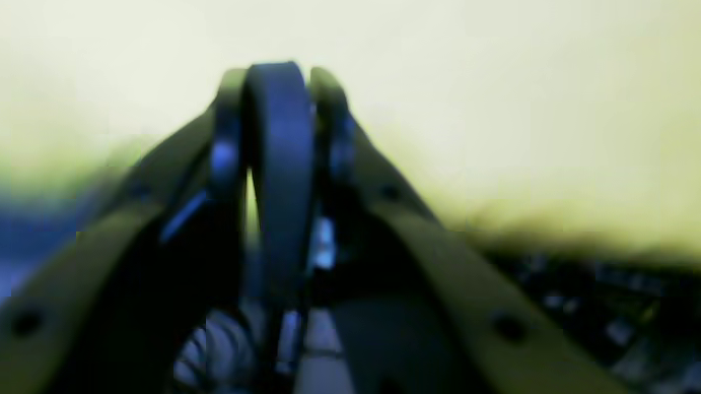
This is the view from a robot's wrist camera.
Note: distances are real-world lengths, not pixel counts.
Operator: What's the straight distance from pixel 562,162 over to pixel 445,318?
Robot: I'd say 15.6 centimetres.
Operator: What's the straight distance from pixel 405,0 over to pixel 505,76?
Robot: I'd say 4.5 centimetres.
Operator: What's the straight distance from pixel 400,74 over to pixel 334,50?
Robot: I'd say 2.4 centimetres.
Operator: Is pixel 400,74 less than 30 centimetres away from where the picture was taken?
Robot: yes
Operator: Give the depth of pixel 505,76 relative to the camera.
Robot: Looks like 19.8 centimetres.
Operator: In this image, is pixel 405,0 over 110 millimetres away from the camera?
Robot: yes
